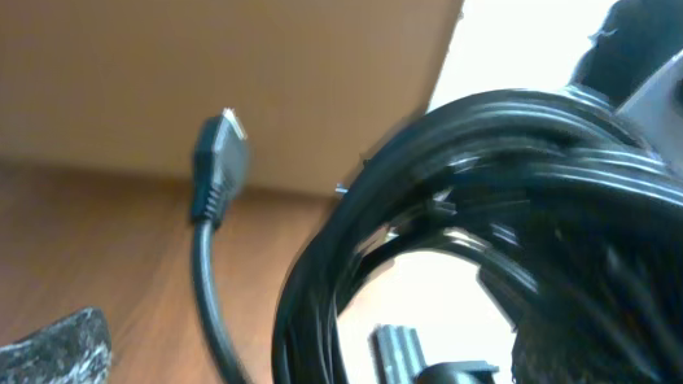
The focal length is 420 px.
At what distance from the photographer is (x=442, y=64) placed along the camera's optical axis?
30.39 inches

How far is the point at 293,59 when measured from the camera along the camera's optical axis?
0.749m

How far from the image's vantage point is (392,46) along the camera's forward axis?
0.749 meters

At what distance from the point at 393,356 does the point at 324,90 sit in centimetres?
47.5

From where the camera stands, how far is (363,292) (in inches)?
26.21

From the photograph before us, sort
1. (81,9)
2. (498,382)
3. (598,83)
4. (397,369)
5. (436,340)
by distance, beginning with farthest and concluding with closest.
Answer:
(81,9) > (436,340) > (397,369) > (498,382) > (598,83)

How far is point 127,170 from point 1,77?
0.271m

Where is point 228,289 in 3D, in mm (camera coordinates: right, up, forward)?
(-167, -144, 617)

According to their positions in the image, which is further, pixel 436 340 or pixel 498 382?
pixel 436 340

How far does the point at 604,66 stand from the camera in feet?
0.670

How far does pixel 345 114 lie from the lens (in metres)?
0.811

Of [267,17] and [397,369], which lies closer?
[397,369]

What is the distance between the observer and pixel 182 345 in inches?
20.46

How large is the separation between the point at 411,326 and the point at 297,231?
0.268m

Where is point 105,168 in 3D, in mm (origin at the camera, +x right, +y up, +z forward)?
(-477, 49, 824)

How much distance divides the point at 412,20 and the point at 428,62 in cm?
8.3

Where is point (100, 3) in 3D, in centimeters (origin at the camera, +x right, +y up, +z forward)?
(-40.5, 31.7, 67.5)

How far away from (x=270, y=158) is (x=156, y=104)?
239 millimetres

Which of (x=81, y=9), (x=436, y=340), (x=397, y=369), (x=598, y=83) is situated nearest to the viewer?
(x=598, y=83)

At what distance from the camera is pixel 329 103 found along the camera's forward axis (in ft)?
2.613

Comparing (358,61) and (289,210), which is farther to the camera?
(289,210)

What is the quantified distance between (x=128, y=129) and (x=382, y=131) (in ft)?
1.628

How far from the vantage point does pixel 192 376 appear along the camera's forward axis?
488mm
